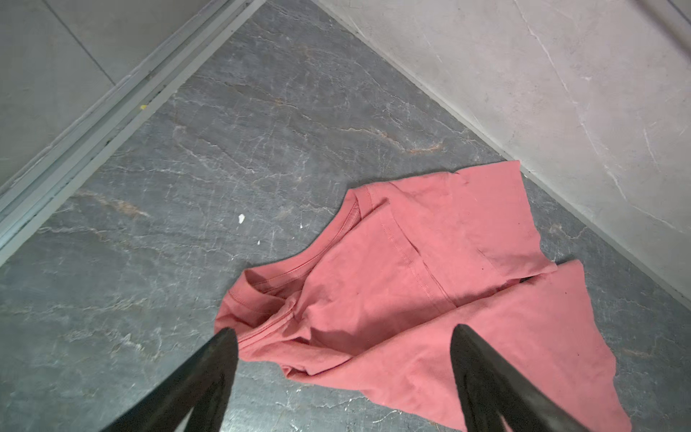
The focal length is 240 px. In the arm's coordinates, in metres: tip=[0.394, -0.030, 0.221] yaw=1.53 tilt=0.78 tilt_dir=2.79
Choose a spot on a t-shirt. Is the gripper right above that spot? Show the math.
T-shirt: pixel (421, 258)
Where the gripper would land: (293, 302)
Error right in the picture ≈ 0.180 m
Error up in the picture ≈ 0.047 m
Picture right, in the arm's axes = (cos(yaw), sin(yaw)) = (cos(1.53), sin(1.53)) = (0.041, 0.999)
Picture up, in the arm's axes = (-sin(yaw), cos(yaw)) = (-0.999, 0.041)
Move = error right × picture right + error up × picture up = 0.180 × (0.041, 0.999) + 0.047 × (-0.999, 0.041) = (-0.040, 0.182) m
Goal = tip + move = (0.394, -0.030) + (-0.040, 0.182) = (0.354, 0.152) m
Distance to move = √((-0.040)² + 0.182²) = 0.186 m
Lined up (within 0.02 m)? 0.186 ≥ 0.02, so no
